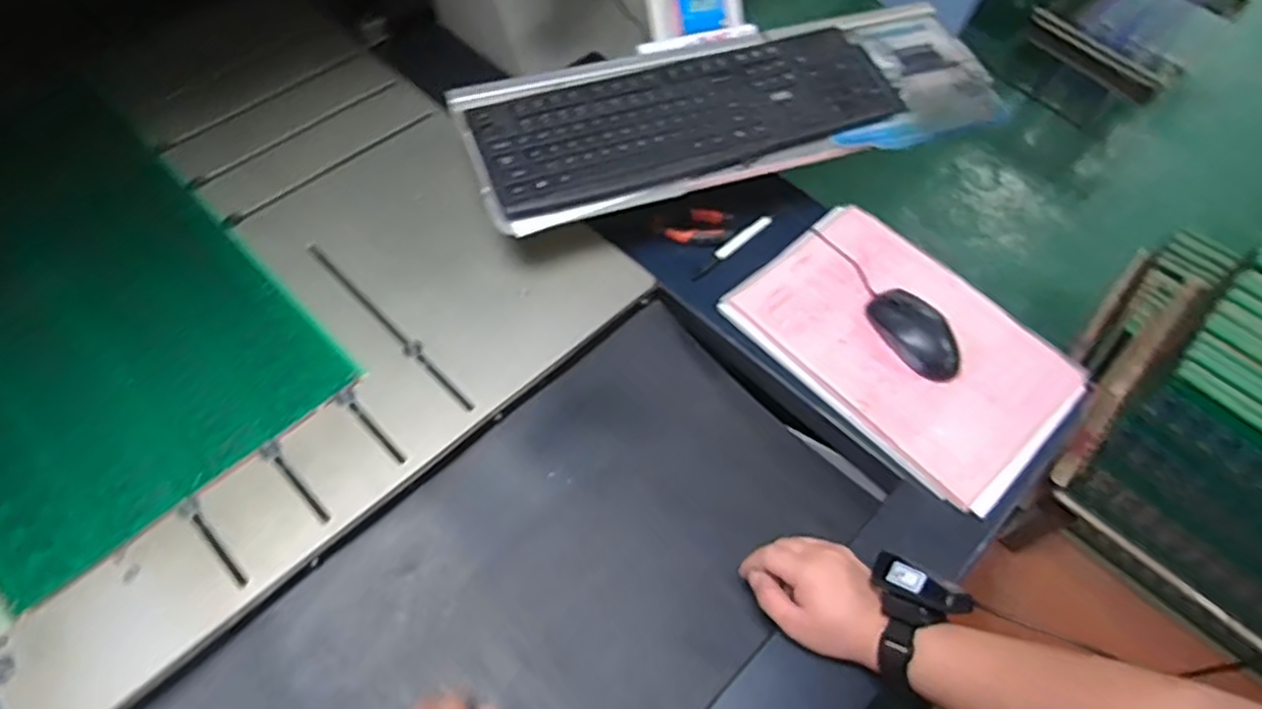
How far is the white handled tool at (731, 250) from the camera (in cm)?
82.6
